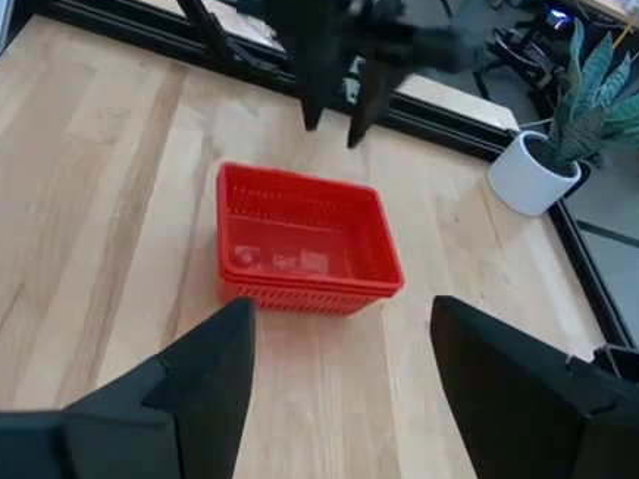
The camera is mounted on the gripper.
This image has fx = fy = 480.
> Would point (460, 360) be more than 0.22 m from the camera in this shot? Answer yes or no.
No.
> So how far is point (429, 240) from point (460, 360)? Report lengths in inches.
18.6 in
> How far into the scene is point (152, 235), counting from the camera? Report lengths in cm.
40.9 cm, roughly.
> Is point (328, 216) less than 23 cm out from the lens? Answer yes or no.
No.
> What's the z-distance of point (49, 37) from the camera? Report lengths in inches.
The camera is 20.3 in from point (49, 37).
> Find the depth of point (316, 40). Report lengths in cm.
Around 32.1 cm.
